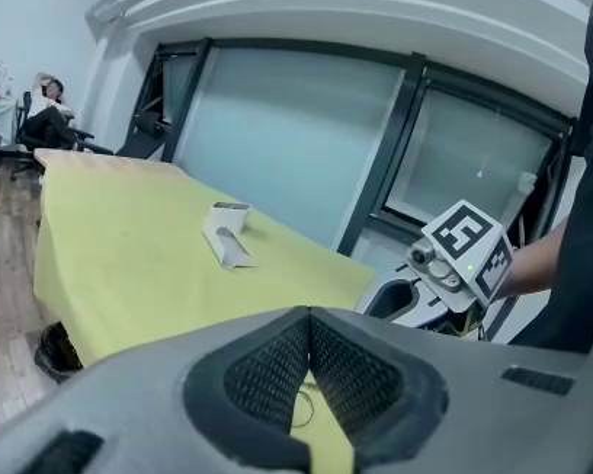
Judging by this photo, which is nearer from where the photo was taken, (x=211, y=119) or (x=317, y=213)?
(x=317, y=213)

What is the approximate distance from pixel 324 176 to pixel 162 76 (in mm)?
2257

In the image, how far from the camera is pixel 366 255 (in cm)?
119.2

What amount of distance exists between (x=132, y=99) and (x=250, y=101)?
5.136 feet

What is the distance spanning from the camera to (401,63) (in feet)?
2.835

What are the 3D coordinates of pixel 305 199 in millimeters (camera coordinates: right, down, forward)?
(56, -219, 1282)

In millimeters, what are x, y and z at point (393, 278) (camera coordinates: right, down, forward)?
(116, 53, 253)

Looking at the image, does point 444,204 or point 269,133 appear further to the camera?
point 269,133

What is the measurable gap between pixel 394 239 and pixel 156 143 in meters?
1.713

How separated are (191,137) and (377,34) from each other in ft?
5.191

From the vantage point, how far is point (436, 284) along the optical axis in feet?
0.685

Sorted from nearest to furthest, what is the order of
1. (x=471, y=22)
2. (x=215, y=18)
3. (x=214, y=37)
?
1. (x=471, y=22)
2. (x=215, y=18)
3. (x=214, y=37)

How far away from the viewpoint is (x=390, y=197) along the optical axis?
50.12 inches

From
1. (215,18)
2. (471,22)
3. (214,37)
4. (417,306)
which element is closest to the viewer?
(417,306)

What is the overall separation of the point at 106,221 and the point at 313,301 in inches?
21.35

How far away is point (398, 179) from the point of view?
3.984ft

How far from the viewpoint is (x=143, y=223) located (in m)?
0.524

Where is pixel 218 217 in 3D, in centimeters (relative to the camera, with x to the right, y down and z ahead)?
(-24.0, -5.6, 65.4)

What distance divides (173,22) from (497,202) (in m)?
2.698

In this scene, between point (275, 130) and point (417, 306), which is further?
point (275, 130)

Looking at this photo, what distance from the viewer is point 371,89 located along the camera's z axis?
1000 millimetres

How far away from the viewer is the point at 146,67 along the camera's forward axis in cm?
163.5

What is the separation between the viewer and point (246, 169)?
143.3 cm
